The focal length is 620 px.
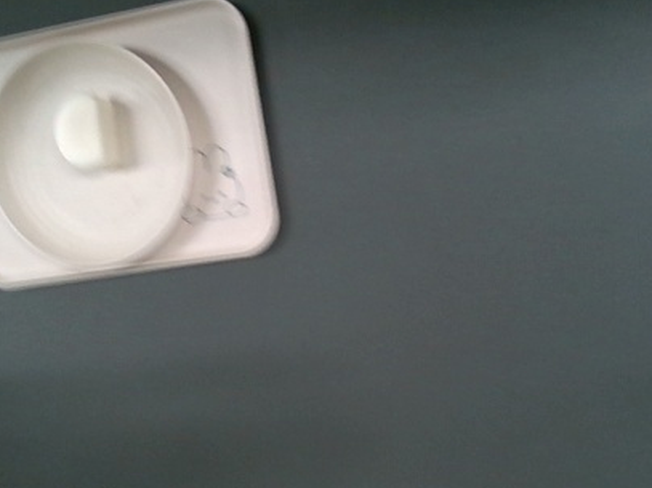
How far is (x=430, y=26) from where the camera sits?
1.678 ft

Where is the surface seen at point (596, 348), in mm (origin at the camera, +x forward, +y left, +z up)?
(515, -228, -88)

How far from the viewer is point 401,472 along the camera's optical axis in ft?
1.81

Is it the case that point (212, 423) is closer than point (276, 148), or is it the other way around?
point (276, 148)

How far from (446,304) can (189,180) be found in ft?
0.81

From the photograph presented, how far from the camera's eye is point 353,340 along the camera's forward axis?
0.55m

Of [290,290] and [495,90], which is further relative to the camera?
[290,290]

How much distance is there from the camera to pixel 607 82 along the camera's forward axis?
49.4 cm

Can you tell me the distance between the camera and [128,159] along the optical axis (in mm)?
559

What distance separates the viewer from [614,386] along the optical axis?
51.6 centimetres

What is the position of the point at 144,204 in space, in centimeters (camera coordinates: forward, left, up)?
(56.1, 16.3, 3.5)

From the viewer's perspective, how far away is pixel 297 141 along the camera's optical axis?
0.54 m

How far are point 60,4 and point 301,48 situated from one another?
221 mm

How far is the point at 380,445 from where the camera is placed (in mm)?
552

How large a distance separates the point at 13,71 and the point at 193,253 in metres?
0.22

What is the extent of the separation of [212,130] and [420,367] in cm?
27.5

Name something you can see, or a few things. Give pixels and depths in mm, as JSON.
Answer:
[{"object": "bun", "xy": [98, 130], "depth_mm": 522}, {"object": "plate", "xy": [154, 221], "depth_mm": 562}, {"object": "tray", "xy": [250, 85], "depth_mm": 531}]

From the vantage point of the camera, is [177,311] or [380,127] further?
[177,311]
